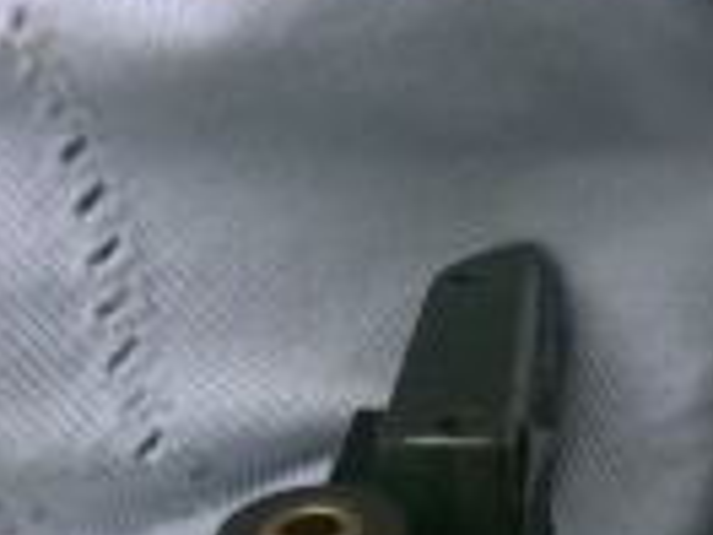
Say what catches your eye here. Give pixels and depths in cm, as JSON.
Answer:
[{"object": "cloth", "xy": [267, 72], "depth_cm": 11.6}]

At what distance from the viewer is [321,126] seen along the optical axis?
119 millimetres

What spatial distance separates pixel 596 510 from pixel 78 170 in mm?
60

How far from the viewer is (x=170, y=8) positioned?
117 mm

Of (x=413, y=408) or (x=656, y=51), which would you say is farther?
(x=656, y=51)

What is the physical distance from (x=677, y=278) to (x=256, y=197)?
0.139 ft

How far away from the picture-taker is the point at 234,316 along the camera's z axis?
123 mm

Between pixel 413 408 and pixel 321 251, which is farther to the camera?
pixel 321 251

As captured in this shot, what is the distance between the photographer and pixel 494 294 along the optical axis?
0.337ft

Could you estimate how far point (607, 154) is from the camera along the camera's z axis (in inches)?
4.56

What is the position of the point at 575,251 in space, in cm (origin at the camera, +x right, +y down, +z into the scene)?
(2.2, -0.2, 11.6)

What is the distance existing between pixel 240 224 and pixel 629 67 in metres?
0.04

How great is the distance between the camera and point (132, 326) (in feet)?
0.41

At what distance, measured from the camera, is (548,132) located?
116 millimetres

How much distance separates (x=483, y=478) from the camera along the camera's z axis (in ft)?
0.26

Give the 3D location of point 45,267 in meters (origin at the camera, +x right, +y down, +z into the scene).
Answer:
(-0.030, 0.000, 0.124)

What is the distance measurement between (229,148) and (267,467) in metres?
0.03
